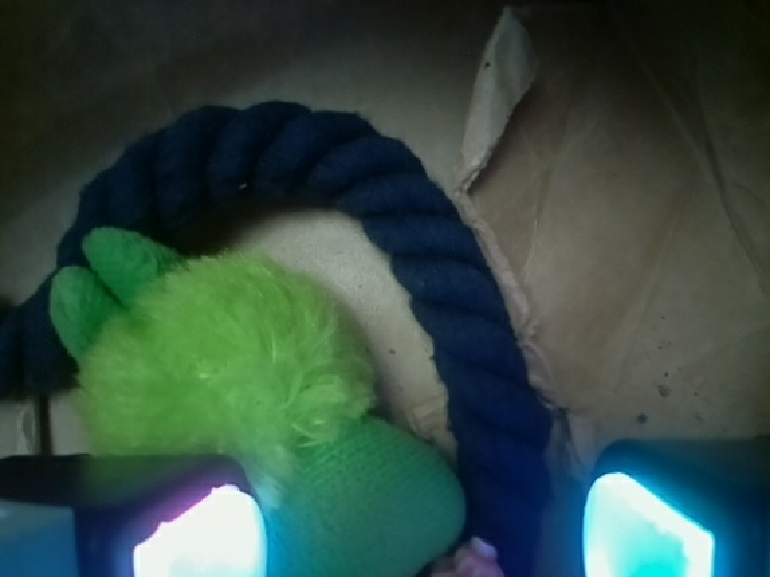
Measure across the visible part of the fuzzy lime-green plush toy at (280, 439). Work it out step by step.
Physical span: about 7.3 cm
Edge pixels: (84, 245), (414, 573)
Span in pixels = sqrt((414 - 84)^2 + (573 - 245)^2) = 465 px
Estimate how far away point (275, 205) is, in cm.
9.3
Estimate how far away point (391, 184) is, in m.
0.080
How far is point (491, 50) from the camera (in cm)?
6.7
